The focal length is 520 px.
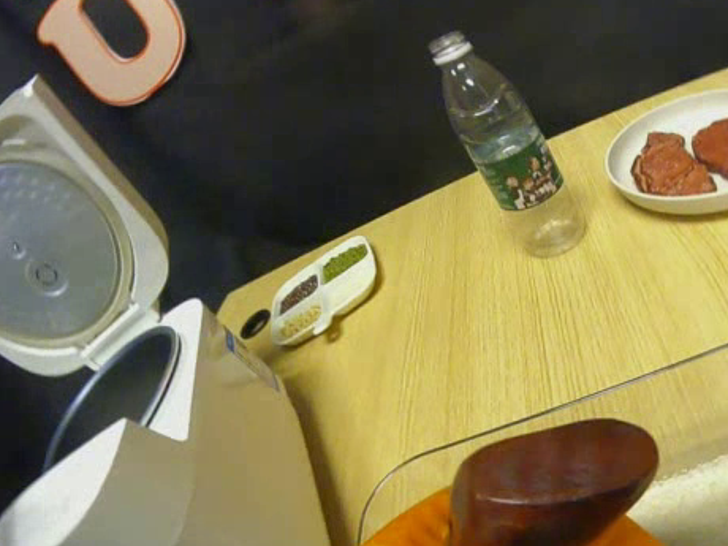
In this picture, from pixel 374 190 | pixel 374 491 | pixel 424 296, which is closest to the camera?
pixel 374 491

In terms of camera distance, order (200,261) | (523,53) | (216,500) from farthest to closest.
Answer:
(200,261)
(523,53)
(216,500)

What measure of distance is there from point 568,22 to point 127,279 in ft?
1.98

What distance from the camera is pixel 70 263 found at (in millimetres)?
390

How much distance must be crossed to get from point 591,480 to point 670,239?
34.1 cm

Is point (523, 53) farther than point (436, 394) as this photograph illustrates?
Yes

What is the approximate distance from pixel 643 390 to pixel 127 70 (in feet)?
2.72

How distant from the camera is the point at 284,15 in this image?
618 millimetres

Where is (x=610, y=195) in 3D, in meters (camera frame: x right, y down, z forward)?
(0.228, -0.084, 0.432)

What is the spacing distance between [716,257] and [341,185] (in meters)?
0.60

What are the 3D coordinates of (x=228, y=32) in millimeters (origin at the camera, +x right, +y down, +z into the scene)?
(-218, -380, 646)

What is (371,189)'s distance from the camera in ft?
2.62

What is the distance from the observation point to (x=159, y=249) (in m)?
0.39

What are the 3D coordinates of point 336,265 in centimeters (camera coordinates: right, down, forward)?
(-3.6, -1.1, 64.4)

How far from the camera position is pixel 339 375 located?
47.2 centimetres

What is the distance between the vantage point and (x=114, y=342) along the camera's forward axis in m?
0.43

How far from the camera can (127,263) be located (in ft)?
1.30

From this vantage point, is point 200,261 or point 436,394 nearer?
point 436,394

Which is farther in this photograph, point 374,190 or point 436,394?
point 374,190

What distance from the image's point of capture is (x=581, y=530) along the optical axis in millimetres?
69

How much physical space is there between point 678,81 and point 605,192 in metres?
0.32

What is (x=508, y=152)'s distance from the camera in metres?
0.36

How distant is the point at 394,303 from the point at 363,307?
0.05 metres
